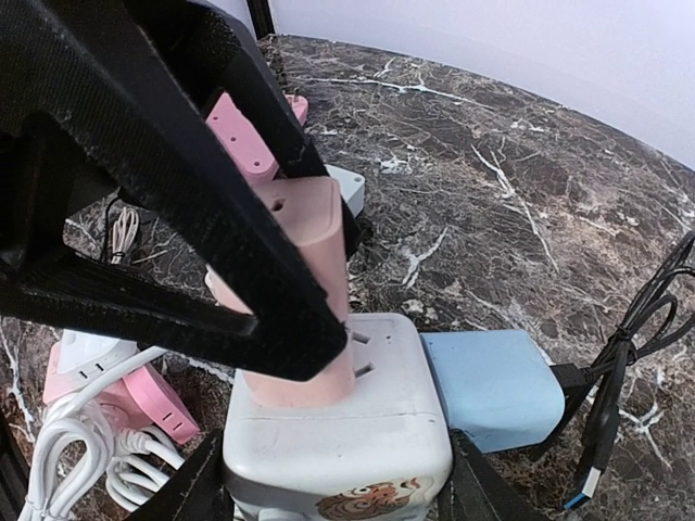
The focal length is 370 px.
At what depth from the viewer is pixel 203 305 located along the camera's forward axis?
0.218 ft

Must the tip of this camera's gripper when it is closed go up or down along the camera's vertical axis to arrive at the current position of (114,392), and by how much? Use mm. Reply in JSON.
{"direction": "down", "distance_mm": 29}

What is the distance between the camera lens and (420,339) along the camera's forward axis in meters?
0.119

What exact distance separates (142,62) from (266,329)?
4.6 centimetres

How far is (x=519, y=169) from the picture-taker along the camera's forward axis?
34.9 centimetres

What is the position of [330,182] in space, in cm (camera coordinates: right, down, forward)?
(-0.2, -1.9, 9.0)

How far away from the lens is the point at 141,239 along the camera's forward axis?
35.4 centimetres

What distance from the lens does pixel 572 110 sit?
40.4 centimetres

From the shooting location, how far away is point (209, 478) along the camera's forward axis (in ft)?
0.229

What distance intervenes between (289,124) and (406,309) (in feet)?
0.691

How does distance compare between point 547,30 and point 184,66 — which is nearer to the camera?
point 184,66

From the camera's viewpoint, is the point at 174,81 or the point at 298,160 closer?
the point at 174,81

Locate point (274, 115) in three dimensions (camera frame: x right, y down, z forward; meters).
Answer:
(-0.017, -0.039, 0.093)

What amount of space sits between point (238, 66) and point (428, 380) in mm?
98

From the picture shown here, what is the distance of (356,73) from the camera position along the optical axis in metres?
0.487

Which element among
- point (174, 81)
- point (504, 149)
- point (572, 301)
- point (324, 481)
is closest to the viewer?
point (174, 81)

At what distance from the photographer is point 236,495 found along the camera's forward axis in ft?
0.248

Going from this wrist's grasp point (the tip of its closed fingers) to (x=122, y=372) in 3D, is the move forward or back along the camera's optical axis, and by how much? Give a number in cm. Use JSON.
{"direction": "forward", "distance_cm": 8.6}

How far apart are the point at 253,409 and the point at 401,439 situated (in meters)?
0.036

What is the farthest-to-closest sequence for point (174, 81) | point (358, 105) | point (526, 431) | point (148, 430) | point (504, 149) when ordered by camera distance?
point (358, 105), point (504, 149), point (148, 430), point (526, 431), point (174, 81)

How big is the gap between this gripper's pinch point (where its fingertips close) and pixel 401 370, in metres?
0.028

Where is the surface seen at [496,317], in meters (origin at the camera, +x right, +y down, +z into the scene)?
(0.123, 0.043, 0.267)

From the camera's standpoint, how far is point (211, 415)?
0.248m

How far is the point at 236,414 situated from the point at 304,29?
0.711 meters

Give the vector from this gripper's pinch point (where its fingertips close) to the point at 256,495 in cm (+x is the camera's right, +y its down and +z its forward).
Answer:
(-1.9, 0.3, -1.9)

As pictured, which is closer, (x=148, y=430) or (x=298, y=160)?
(x=298, y=160)
